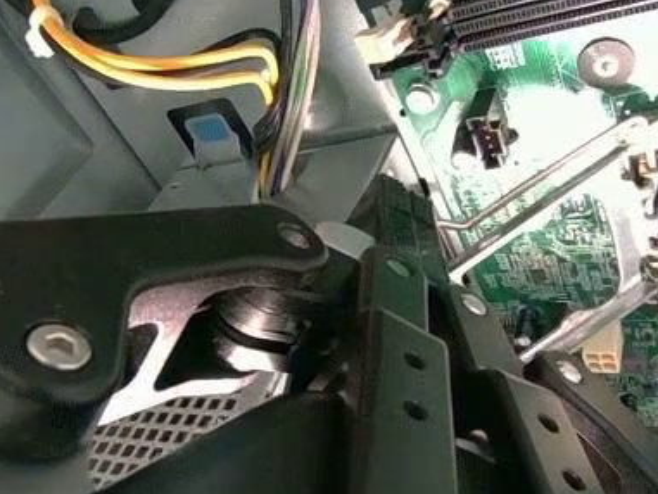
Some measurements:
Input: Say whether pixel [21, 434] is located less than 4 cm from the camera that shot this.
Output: no
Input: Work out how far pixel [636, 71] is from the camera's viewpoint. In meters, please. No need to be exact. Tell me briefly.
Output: Measured from the camera, pixel [636, 71] is 0.15 m away.
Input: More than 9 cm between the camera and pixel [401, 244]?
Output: yes
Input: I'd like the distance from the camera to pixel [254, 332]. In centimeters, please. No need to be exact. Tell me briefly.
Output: Pixel [254, 332] sits 11 cm from the camera.
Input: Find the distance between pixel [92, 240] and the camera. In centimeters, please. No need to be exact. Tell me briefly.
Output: Pixel [92, 240] lies at roughly 9 cm from the camera.
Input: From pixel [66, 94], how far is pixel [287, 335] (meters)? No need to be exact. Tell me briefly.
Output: Between pixel [66, 94] and pixel [287, 335], the distance is 0.14 m.
